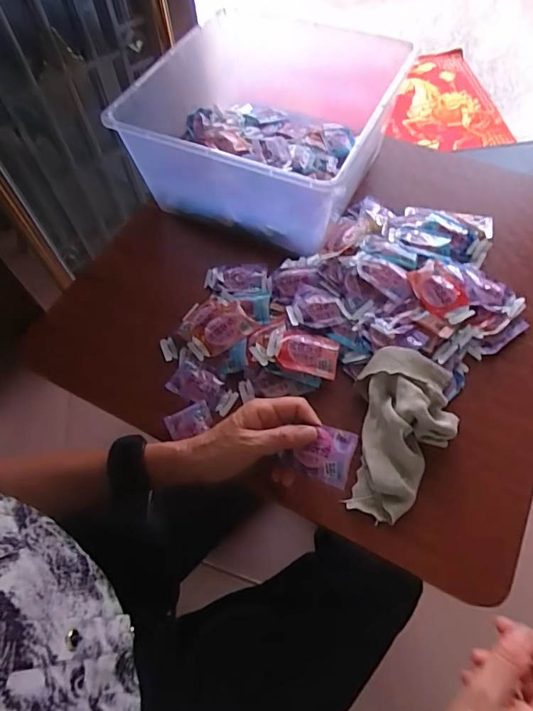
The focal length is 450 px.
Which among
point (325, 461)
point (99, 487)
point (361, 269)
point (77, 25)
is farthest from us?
point (77, 25)

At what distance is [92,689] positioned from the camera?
0.292m

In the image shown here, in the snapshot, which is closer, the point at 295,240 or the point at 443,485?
the point at 443,485

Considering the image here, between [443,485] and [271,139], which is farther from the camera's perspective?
[271,139]

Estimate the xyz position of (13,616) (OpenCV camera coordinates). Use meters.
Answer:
(-0.143, 0.147, 0.251)

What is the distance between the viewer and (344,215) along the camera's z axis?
2.028 ft

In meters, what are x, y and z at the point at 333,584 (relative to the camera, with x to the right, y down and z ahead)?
(0.082, 0.278, 0.544)

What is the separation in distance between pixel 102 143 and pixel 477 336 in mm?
750

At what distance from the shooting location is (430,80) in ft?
5.546

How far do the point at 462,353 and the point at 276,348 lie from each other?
20.7cm

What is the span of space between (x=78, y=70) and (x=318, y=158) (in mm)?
440

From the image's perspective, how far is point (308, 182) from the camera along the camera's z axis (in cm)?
45.4

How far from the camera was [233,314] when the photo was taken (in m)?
0.532

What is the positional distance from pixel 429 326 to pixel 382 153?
338mm

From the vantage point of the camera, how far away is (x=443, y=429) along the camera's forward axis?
435mm

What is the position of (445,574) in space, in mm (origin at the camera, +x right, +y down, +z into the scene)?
(156, 191, 391)

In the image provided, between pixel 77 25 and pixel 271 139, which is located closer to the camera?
pixel 271 139

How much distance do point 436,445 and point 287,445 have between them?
0.530 ft

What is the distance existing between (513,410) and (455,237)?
238 mm

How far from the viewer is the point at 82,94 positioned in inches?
30.06

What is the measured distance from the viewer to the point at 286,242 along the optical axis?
0.579 meters

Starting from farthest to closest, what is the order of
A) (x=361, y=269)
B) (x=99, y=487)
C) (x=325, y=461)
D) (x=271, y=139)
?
(x=271, y=139)
(x=361, y=269)
(x=99, y=487)
(x=325, y=461)

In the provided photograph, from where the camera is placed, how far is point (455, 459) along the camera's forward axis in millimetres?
449
